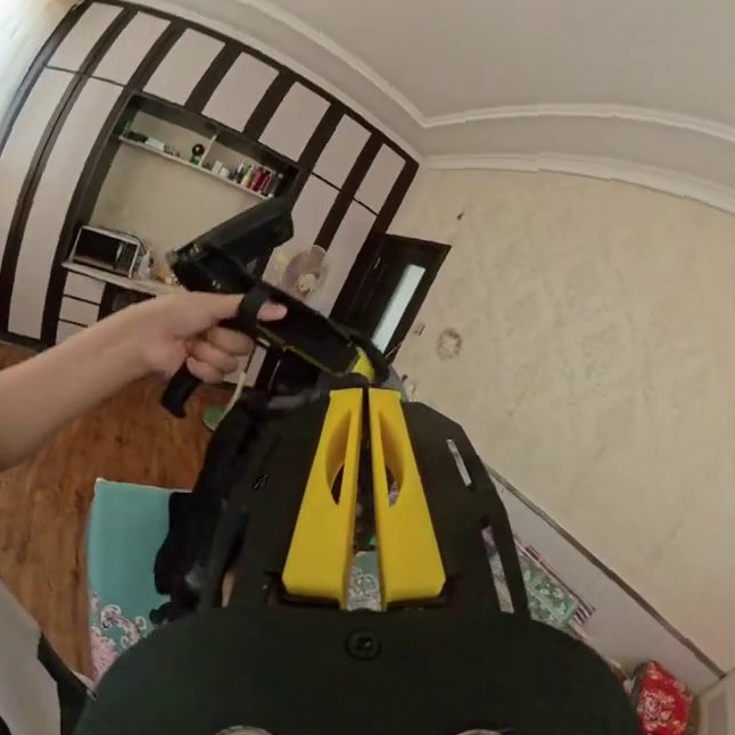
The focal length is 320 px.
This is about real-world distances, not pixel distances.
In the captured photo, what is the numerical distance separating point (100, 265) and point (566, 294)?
12.259ft

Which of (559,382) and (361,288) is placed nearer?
(559,382)

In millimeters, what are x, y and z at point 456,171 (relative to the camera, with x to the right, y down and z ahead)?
(955, -2110, 3025)

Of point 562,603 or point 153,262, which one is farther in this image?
point 153,262

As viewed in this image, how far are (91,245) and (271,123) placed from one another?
1.916m

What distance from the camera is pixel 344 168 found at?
2.953 metres

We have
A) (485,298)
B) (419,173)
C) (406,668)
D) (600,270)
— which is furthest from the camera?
(419,173)

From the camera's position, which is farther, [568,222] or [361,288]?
[361,288]

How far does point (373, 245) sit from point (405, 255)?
450 millimetres

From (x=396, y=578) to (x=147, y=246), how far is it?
3559mm

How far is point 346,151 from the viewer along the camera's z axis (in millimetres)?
2876

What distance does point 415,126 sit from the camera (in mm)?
2760

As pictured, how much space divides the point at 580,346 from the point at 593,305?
298mm

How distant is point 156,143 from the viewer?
2.101 metres

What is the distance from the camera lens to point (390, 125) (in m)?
2.870

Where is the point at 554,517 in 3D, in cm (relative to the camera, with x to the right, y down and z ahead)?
(117.0, 89.8, 164.1)

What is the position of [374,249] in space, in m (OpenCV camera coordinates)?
(0.087, -1.355, 3.558)

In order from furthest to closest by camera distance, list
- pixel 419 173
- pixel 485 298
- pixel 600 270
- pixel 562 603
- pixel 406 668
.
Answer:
pixel 419 173
pixel 485 298
pixel 600 270
pixel 562 603
pixel 406 668

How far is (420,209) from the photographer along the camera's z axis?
10.758 ft

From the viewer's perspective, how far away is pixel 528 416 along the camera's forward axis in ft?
6.451

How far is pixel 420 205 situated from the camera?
129.98 inches

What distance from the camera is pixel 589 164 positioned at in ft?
6.465

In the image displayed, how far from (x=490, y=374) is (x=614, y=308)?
995 millimetres
